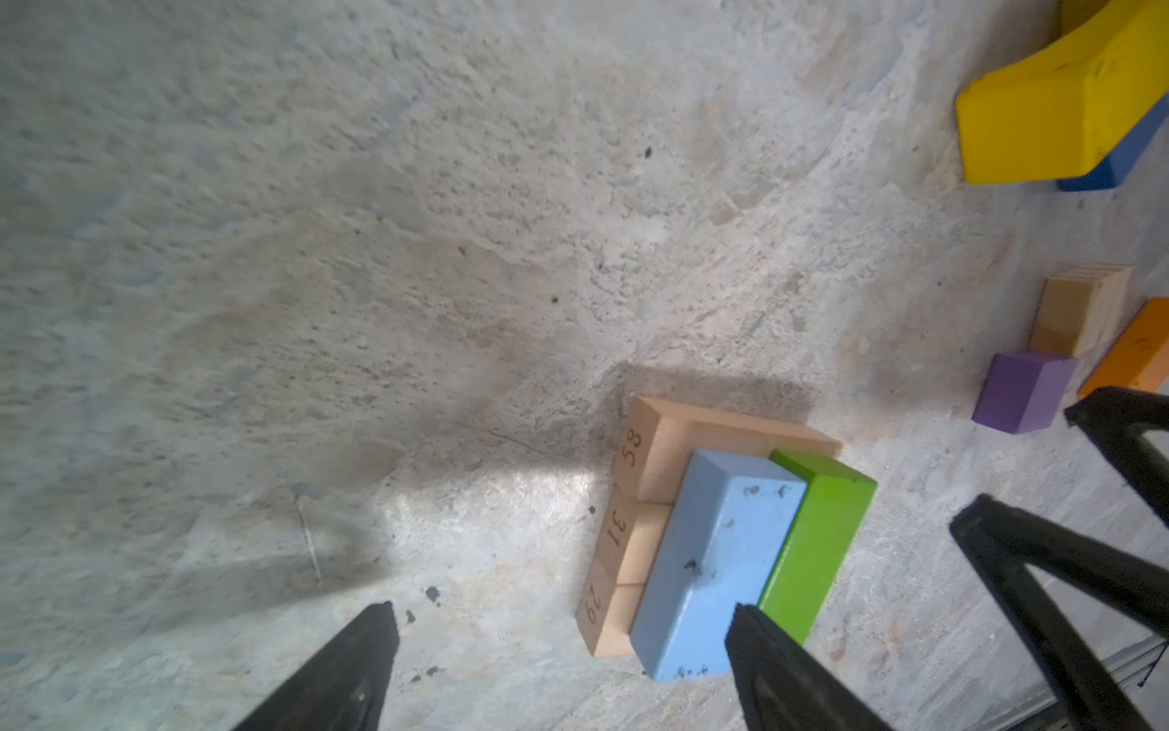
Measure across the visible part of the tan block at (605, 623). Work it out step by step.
Actual size ≈ 2.5 cm
Endpoints: (600, 656), (613, 579)
Size in the image = sqrt((613 - 600)^2 + (656 - 579)^2) = 78 px
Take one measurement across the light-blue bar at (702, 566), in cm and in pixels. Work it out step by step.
Actual size ≈ 3.1 cm
Endpoints: (658, 550), (762, 588)
Size in the image = sqrt((762 - 658)^2 + (588 - 550)^2) = 111 px
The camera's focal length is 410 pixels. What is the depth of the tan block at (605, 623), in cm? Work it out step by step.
Distance from the camera = focal length * actual size / size in the image = 410 * 2.5 / 78 = 13.1 cm
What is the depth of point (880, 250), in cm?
13.4
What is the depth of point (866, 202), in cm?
12.6
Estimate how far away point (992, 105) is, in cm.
12.0
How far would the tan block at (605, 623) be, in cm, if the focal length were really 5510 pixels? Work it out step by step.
Distance from the camera = focal length * actual size / size in the image = 5510 * 2.5 / 78 = 176.6 cm
